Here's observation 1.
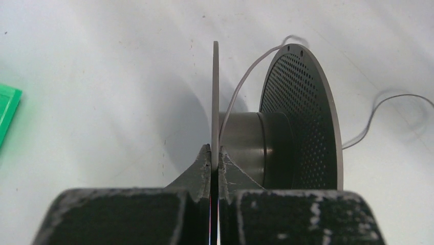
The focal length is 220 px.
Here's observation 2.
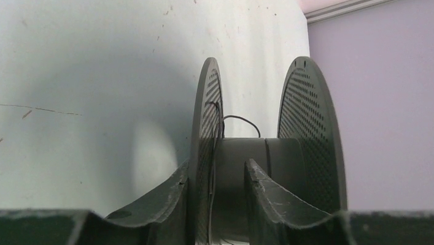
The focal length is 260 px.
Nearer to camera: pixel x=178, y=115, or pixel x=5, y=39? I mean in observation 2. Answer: pixel x=5, y=39
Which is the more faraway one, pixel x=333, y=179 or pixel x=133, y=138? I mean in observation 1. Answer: pixel x=133, y=138
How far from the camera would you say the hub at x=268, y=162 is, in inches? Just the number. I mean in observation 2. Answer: 6.7
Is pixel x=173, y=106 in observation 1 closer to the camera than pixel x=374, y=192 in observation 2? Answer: yep
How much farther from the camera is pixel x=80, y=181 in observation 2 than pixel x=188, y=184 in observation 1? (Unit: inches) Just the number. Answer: 3.2
